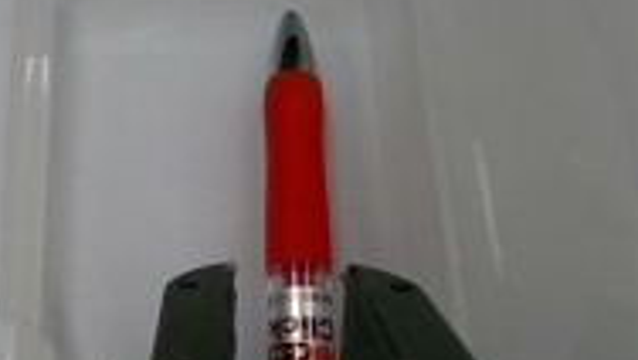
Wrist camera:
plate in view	NO.
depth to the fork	No fork in view.
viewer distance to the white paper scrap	No white paper scrap in this image.
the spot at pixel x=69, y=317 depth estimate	0.129 m.
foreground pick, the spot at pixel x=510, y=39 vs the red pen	The red pen.
